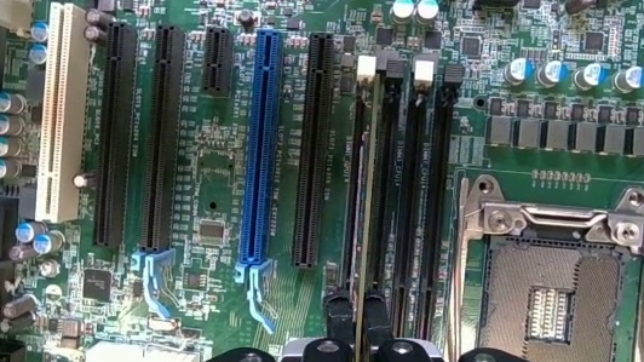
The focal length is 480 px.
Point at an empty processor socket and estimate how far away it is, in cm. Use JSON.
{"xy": [547, 298], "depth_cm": 18.3}
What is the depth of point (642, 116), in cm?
18.1
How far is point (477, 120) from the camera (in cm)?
18.6
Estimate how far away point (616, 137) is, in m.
0.177
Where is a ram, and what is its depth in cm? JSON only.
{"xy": [363, 195], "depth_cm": 18.9}
